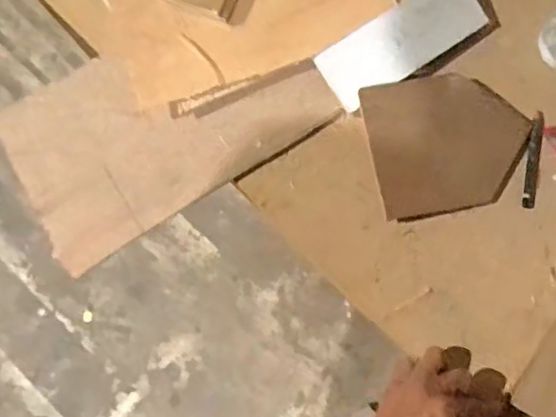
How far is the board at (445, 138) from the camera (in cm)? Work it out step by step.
Opposite edges: (371, 158), (532, 125)
Physical span across the line of sight: about 16.6 cm
Span in the image = sqrt((532 - 371)^2 + (158 - 125)^2) = 164 px
Focal length: about 590 px
Distance from the camera = focal length * physical span / span in the image = 590 * 16.6 / 164 = 59.7 cm
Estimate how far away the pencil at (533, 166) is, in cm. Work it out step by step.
Opposite edges: (539, 111), (526, 209)
Physical span across the line of sight: about 10.2 cm
Span in the image = sqrt((539 - 526)^2 + (209 - 111)^2) = 99 px
Distance from the camera = focal length * physical span / span in the image = 590 * 10.2 / 99 = 60.8 cm
